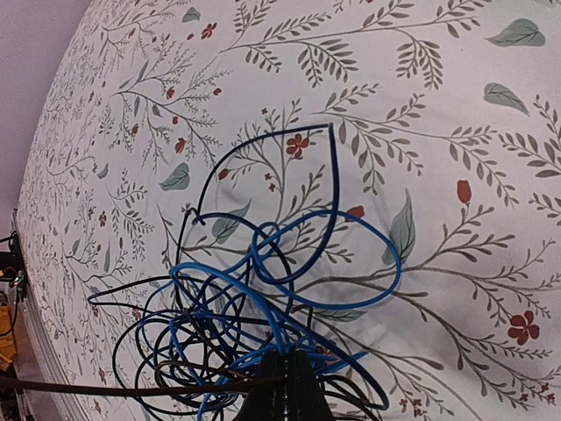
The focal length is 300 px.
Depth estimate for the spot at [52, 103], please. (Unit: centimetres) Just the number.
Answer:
48.4
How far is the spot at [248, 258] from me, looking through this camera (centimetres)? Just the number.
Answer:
15.7
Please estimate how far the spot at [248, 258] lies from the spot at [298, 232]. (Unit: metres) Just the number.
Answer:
0.031
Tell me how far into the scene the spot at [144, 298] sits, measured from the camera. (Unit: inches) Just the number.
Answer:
8.2
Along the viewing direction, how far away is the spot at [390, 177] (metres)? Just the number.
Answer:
0.126
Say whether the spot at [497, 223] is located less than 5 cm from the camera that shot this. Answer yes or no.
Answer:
no
